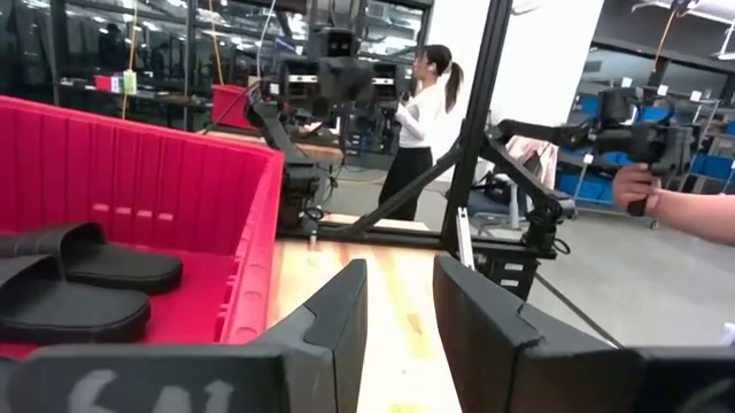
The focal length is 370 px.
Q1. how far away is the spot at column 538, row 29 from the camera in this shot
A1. 429.1 cm.

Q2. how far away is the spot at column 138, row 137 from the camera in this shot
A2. 58.0 cm.

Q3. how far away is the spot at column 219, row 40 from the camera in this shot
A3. 460.3 cm.

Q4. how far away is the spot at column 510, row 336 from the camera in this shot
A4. 6.1 cm.

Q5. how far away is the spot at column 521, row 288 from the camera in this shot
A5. 93.3 cm.

